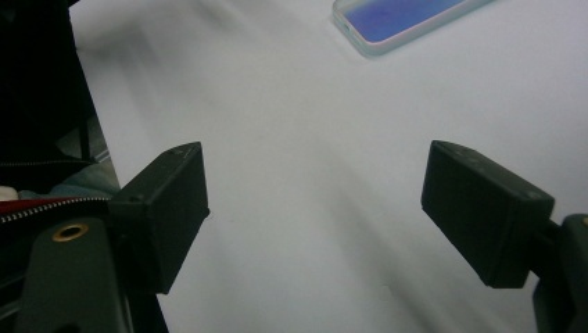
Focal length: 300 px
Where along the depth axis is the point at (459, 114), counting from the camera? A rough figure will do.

The distance between the lens and the point at (459, 114) is 7 inches.

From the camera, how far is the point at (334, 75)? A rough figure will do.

From the viewpoint of this photo, the point at (334, 75) is 9 inches away.

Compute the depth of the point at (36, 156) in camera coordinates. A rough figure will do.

Relative to the camera, the point at (36, 156) sits at a depth of 14 inches.

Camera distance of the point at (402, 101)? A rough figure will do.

The camera is separated from the point at (402, 101) by 8 inches.

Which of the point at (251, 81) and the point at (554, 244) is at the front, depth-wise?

Of the point at (251, 81) and the point at (554, 244), the camera is closer to the point at (554, 244).

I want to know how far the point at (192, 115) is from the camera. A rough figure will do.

From the lens, the point at (192, 115) is about 10 inches away.

